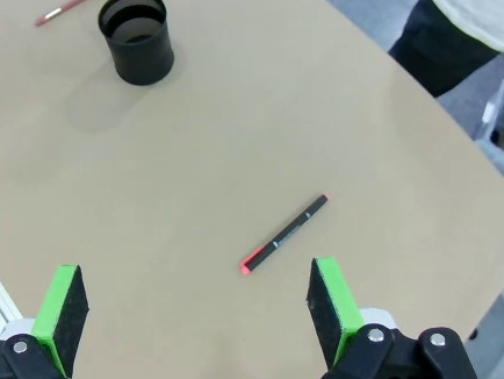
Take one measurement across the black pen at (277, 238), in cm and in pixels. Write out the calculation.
Physical span ≈ 13.2 cm
Edge pixels: (242, 271), (325, 196)
Span in pixels = √((325 − 242)² + (271 − 196)²) = 112 px
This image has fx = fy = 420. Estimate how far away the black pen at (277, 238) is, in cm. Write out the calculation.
Depth = focal length × physical span ÷ span in pixels = 420 × 13.2 ÷ 112 = 49.5 cm
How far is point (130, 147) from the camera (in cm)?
52.8
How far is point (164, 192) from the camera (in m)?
0.51
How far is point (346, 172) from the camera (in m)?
0.50
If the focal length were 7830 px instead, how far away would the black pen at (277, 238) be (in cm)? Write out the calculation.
Depth = focal length × physical span ÷ span in pixels = 7830 × 13.2 ÷ 112 = 922.8 cm
